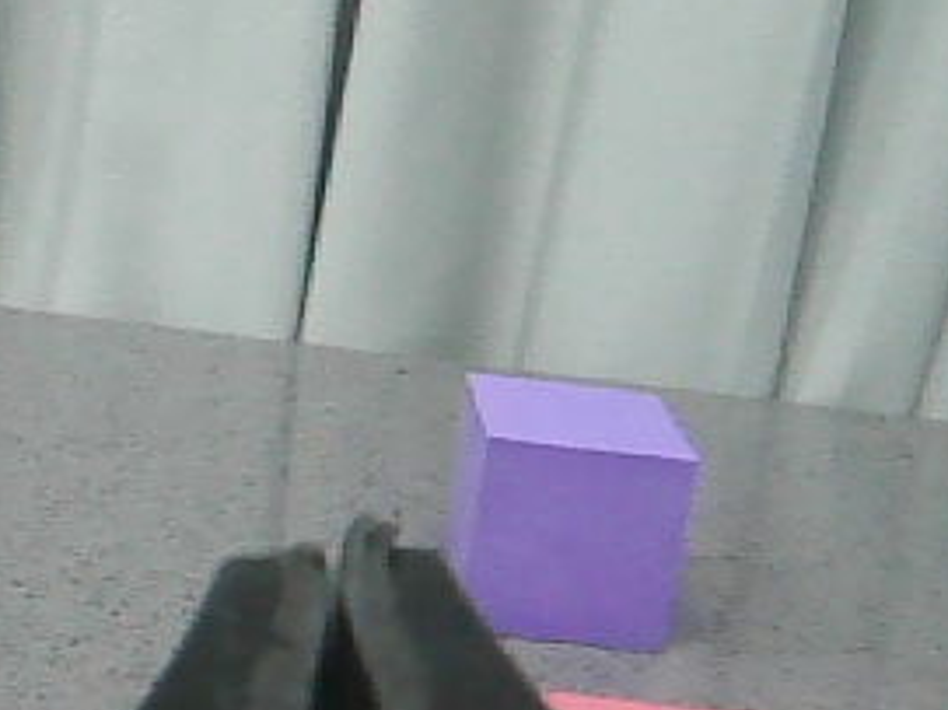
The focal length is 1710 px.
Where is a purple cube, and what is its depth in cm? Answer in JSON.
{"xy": [578, 477], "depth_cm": 48.3}
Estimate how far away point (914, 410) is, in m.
0.774
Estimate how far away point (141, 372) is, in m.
0.689
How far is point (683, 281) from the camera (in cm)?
74.8
